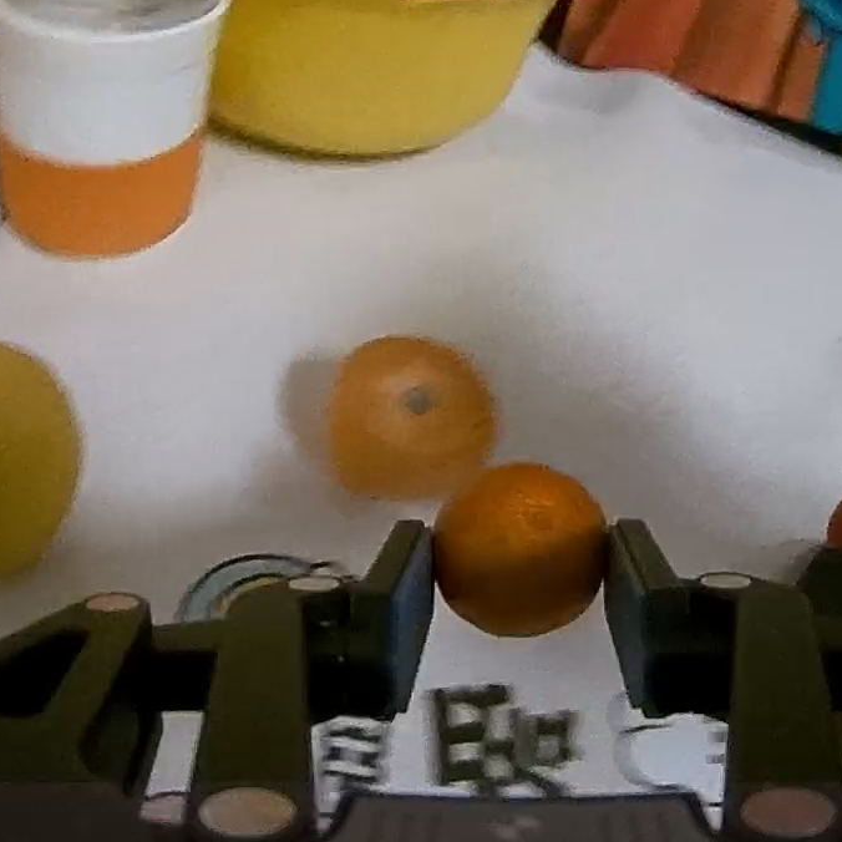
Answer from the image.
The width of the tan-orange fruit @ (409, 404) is 4.5 centimeters.
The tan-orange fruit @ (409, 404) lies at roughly 24.4 centimeters from the camera.
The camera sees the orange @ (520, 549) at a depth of 15.2 centimeters.
